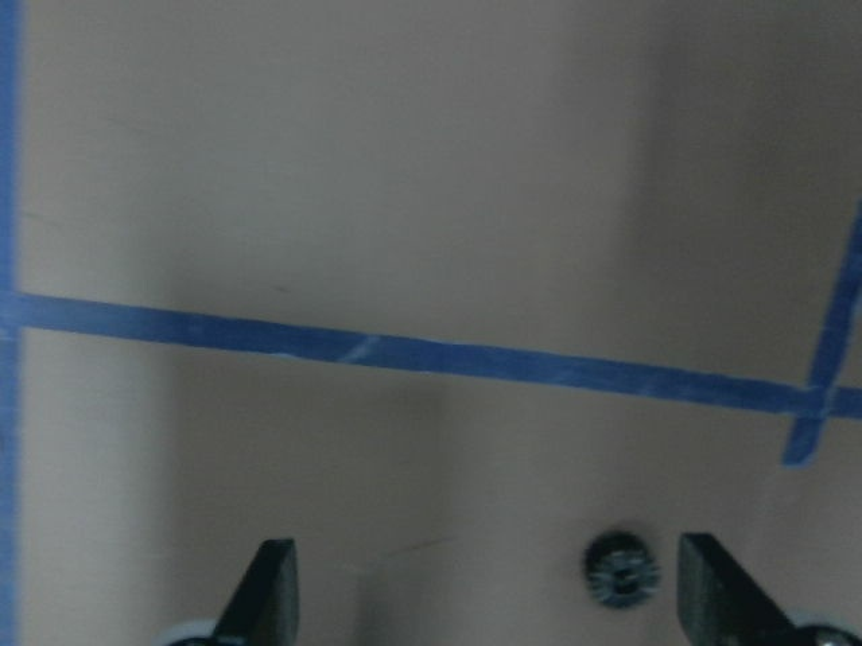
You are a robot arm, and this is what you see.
Q: Please work out how wide the small black toothed bearing gear is. Give it in m.
A: Around 0.021 m across.
